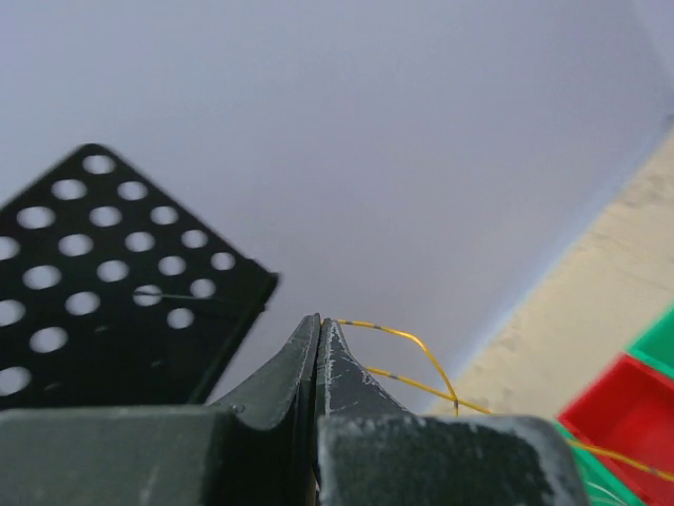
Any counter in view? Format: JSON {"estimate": true}
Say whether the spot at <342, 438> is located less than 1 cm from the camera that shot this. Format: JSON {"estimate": false}
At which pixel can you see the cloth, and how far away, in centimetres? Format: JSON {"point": null, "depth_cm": null}
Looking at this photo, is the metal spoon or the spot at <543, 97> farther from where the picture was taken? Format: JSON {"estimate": null}
